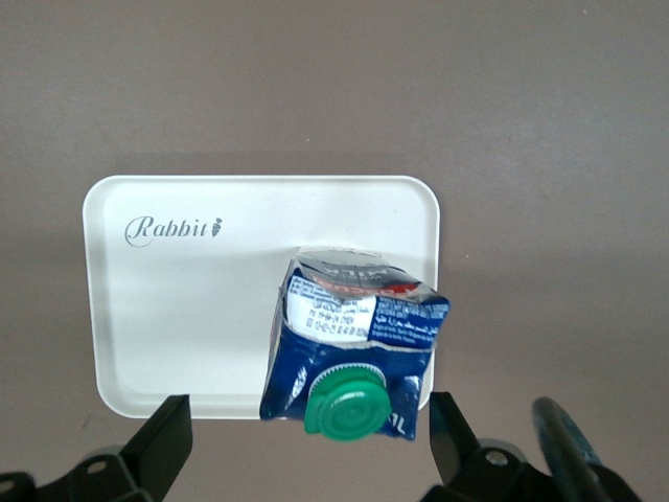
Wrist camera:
Please state the horizontal and vertical adjustment that aligns the gripper's axis with the milk @ (355, 335).
2 centimetres to the right / 3 centimetres up

pointing line of jaws within 5 centimetres of the tray @ (189, 303)
Yes or no?
no

Looking at this frame, how far are the fingertips from the green cap @ (345, 406)?
2 centimetres

